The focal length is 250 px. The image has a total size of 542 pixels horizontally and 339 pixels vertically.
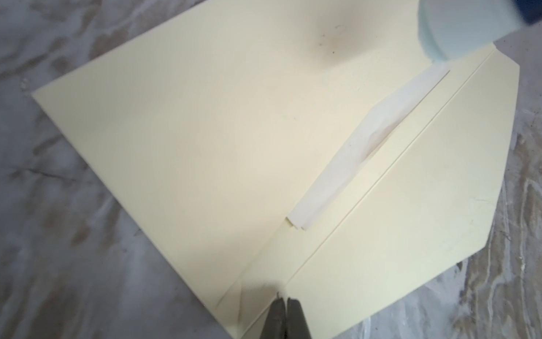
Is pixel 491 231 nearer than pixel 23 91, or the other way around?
pixel 23 91

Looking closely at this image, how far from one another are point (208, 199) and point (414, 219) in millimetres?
100

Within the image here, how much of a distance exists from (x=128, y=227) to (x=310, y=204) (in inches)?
2.77

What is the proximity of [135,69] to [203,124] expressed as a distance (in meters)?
0.03

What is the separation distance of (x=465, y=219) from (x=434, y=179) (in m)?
0.03

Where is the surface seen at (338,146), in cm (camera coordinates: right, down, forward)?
(3.2, -1.0, 11.5)

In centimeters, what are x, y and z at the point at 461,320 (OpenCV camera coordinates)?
(9.7, 7.2, 11.5)

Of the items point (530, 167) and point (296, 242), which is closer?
point (296, 242)

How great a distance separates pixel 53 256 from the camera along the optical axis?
8.5cm

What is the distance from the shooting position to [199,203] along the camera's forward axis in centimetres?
9.8

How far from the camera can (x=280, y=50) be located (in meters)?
0.12

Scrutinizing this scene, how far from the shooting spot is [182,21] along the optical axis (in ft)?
0.36

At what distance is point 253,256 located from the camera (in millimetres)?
99

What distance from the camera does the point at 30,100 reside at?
9.2 cm

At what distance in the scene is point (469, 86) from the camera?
14.4 cm

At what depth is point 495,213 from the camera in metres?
0.13

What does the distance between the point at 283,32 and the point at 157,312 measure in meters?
0.12

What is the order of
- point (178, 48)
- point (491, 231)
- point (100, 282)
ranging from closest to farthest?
point (100, 282) < point (178, 48) < point (491, 231)

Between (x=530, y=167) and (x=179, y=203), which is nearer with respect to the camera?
(x=179, y=203)

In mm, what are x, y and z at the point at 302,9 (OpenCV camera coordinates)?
(16, -74, 124)

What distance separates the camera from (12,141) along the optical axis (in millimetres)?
89

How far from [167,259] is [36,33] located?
0.09m

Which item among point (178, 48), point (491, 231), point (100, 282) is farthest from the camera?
point (491, 231)
